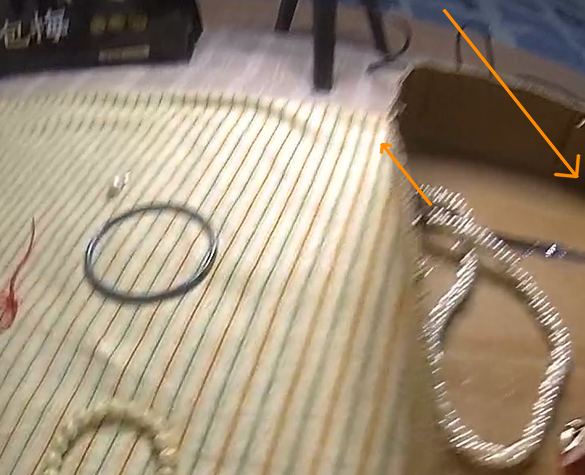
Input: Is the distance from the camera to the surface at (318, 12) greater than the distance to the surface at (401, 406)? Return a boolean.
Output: true
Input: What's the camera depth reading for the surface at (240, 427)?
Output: roughly 19.4 cm
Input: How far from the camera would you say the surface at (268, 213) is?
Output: roughly 28.5 cm
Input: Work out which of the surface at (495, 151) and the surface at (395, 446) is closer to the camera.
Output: the surface at (395, 446)
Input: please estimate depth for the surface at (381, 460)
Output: roughly 18.7 cm
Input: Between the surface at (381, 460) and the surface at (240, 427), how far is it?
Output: roughly 6.1 cm
